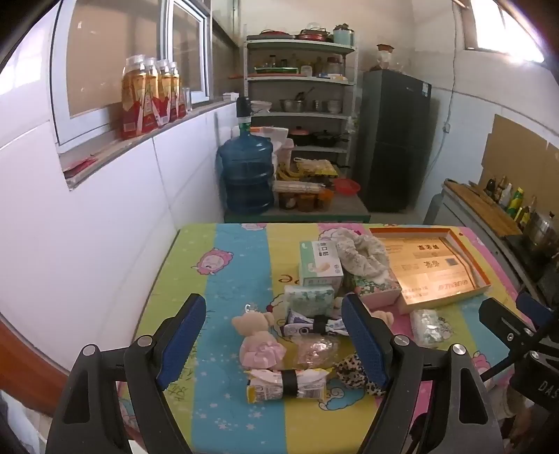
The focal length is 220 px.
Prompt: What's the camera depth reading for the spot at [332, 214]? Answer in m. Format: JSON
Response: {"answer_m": 1.128}

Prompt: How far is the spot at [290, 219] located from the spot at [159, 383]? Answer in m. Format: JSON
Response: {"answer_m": 1.101}

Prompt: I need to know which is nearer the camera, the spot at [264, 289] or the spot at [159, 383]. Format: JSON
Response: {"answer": "spot at [159, 383]"}

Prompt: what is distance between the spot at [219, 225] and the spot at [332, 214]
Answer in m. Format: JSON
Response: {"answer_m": 0.735}

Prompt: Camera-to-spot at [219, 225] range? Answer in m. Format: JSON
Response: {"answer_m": 0.554}

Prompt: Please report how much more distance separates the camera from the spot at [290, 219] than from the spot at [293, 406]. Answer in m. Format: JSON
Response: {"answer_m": 0.911}

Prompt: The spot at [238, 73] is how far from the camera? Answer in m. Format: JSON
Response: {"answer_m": 1.527}

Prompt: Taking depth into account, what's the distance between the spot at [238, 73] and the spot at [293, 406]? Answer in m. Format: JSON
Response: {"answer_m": 2.203}

